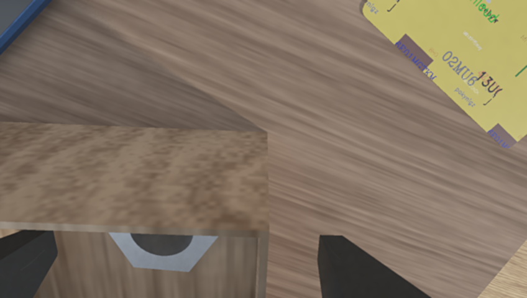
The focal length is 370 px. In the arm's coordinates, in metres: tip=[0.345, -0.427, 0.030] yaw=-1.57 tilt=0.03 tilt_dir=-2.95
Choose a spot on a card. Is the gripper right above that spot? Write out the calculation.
Card: pixel (466, 54)
Going straight down, the gripper lands at: (193, 221)
Offset right in the image ≈ 0.101 m
Offset up in the image ≈ 0.061 m
Image right, in the arm's axes = (cos(yaw), sin(yaw)) = (cos(-1.57), sin(-1.57)) = (0.001, -1.000)
Image up, in the arm's axes = (-sin(yaw), cos(yaw)) = (1.000, 0.001)
Move = offset right · image right + offset up · image up = 0.101 · (0.001, -1.000) + 0.061 · (1.000, 0.001) = (0.061, -0.101) m
Goal = tip + move = (0.345, -0.427) + (0.061, -0.101) = (0.406, -0.528) m
Length of the move = √(0.061² + (-0.101)²) = 0.118 m
Lined up (within 0.02 m)? 0.118 ≥ 0.02, so no
